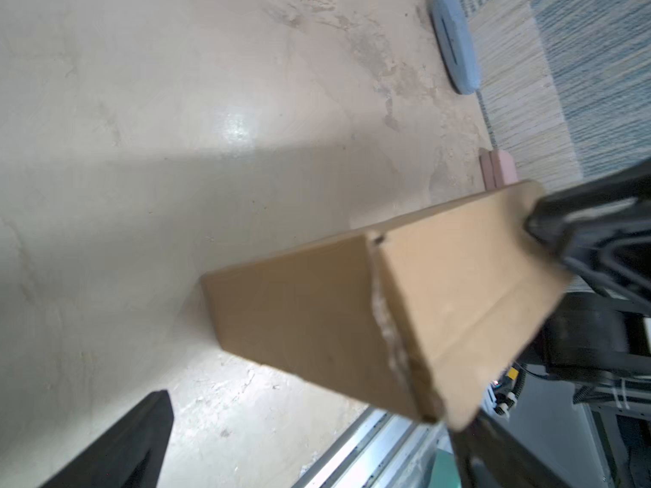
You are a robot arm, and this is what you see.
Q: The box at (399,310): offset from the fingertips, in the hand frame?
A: Right: 2.5 centimetres, up: 3.9 centimetres, back: 0.2 centimetres
